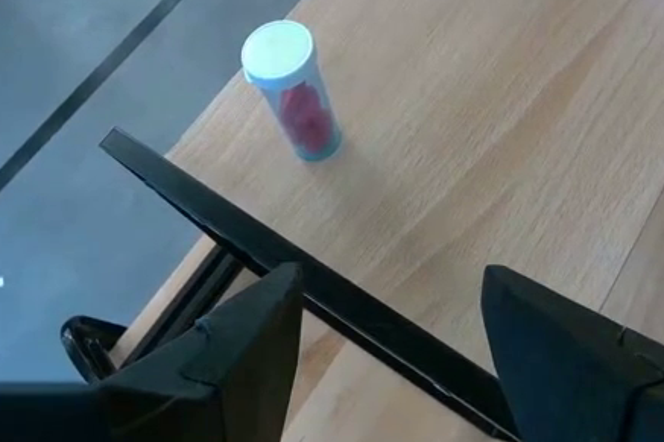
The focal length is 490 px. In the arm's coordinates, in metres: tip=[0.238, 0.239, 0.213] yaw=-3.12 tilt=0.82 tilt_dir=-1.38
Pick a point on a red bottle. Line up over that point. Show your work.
Red bottle: pixel (294, 94)
Spot straight below the gripper: (419, 332)
Gap right in the image: about -0.039 m
Gap up in the image: about 0.082 m
Image right, in the arm's axes = (cos(yaw), sin(yaw)) = (cos(-3.12), sin(-3.12)) = (-1.000, -0.022)
Image up, in the arm's axes = (-sin(yaw), cos(yaw)) = (0.022, -1.000)
Move = gap right * image right + gap up * image up = -0.039 * (-1.000, -0.022) + 0.082 * (0.022, -1.000) = (0.041, -0.081) m
New position = tip + move = (0.238, 0.239) + (0.041, -0.081) = (0.279, 0.158) m
Length of the move = sqrt(0.041^2 + (-0.081)^2) = 0.091 m
Lined up already (within 0.02 m)? 0.091 >= 0.02, so no
